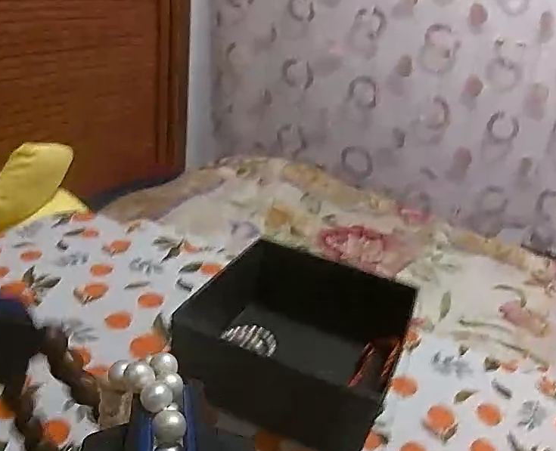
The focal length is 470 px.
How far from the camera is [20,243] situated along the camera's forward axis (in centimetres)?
41.7

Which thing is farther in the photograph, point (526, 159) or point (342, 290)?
point (526, 159)

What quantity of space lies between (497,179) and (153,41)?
4.984 ft

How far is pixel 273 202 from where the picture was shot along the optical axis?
1296 mm

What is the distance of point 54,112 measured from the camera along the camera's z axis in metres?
0.97

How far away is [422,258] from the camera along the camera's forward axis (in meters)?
1.17

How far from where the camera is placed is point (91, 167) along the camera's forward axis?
3.705 feet

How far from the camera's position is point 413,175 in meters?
2.07

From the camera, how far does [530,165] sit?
72.16 inches

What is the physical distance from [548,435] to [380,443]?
0.14m

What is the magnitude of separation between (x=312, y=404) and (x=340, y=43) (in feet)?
6.61

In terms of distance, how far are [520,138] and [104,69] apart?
1.67 metres

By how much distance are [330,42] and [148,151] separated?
111.9cm

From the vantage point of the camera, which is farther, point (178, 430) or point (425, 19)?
point (425, 19)

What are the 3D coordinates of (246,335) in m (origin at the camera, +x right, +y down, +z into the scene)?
(-0.021, 0.079, 0.332)

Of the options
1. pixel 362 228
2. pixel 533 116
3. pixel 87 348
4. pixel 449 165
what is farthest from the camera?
pixel 449 165

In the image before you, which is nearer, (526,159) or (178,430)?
(178,430)

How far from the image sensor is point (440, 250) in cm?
122.6

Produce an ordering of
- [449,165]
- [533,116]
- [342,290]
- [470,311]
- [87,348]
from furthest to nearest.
[449,165]
[533,116]
[470,311]
[342,290]
[87,348]

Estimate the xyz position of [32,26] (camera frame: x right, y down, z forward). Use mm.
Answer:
(-495, -449, 836)

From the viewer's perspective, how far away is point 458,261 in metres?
1.19

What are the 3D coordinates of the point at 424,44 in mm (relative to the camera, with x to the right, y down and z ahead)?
(670, -784, 1867)

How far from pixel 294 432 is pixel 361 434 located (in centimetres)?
4.2
